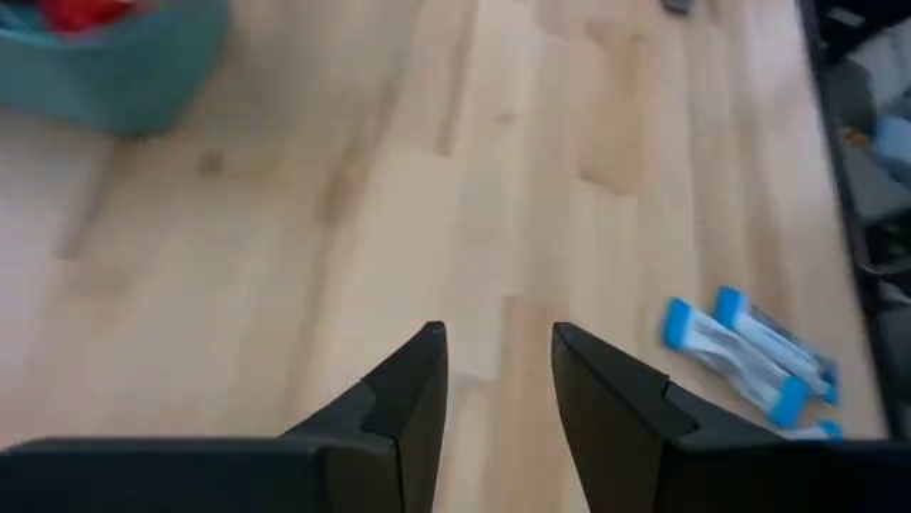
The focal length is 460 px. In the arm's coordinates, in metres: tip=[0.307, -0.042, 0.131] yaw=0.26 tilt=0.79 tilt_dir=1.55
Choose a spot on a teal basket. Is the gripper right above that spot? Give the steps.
Teal basket: pixel (116, 79)
Spot straight below the gripper: (406, 402)
Gap right in the image ≈ -0.139 m
Gap up in the image ≈ 0.120 m
Image right, in the arm's axes = (cos(yaw), sin(yaw)) = (cos(0.26), sin(0.26)) = (0.966, 0.257)
Image up, in the arm's axes = (-sin(yaw), cos(yaw)) = (-0.257, 0.966)
Move = gap right × image right + gap up × image up = -0.139 × (0.966, 0.257) + 0.120 × (-0.257, 0.966) = (-0.165, 0.080) m
New position = tip + move = (0.307, -0.042) + (-0.165, 0.080) = (0.142, 0.038) m
Distance to move = √((-0.165)² + 0.080²) = 0.183 m
Lined up (within 0.02 m)? 0.183 ≥ 0.02, so no
